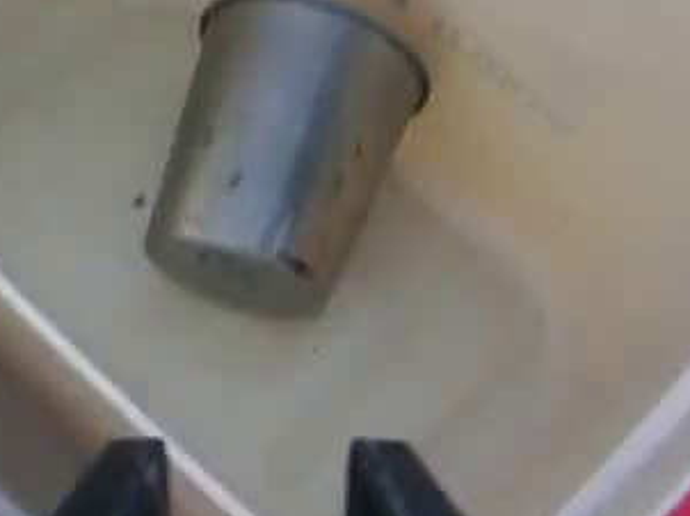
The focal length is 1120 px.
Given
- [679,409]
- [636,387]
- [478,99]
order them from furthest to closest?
[478,99]
[636,387]
[679,409]

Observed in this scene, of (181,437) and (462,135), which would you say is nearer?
(181,437)

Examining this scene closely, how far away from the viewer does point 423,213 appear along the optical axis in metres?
0.38

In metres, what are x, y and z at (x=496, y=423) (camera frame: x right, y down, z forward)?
(0.047, 0.051, 0.355)

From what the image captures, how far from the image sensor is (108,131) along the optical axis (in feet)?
1.22

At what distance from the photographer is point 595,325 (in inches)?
14.15

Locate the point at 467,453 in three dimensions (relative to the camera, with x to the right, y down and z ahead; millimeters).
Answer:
(37, 59, 350)

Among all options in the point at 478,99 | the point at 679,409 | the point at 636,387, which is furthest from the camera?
the point at 478,99

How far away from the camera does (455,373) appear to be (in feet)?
1.18

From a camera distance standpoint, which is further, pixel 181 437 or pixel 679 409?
pixel 181 437

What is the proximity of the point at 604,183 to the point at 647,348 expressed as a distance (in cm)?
4.8

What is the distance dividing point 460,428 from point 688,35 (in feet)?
0.45

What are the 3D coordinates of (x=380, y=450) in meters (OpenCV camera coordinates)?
(0.003, 0.019, 0.114)

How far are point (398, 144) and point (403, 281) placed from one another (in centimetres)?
4.6

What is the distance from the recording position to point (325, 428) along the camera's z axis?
0.34m

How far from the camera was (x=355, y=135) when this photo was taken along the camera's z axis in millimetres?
329

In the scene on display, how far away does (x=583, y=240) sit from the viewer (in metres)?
0.35

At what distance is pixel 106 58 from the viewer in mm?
384

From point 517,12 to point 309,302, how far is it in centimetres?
10.4

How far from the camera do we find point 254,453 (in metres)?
0.34

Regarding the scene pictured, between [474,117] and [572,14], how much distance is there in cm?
5.9

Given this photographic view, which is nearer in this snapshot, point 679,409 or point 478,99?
point 679,409
